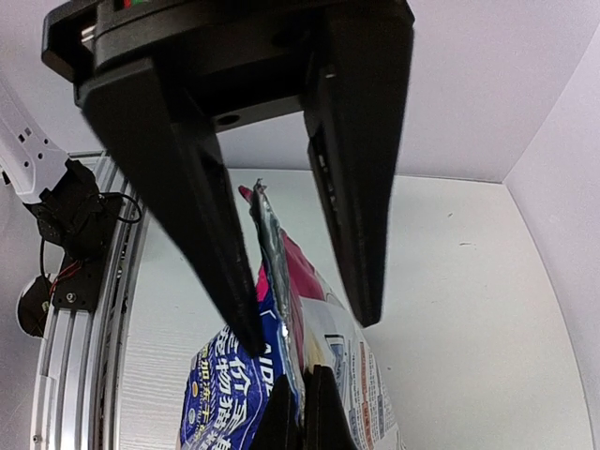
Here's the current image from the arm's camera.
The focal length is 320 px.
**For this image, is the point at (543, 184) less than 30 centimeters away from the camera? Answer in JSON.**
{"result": false}

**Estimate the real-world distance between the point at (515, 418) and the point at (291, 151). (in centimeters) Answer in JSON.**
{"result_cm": 56.3}

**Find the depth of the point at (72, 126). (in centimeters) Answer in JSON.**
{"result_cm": 47.6}

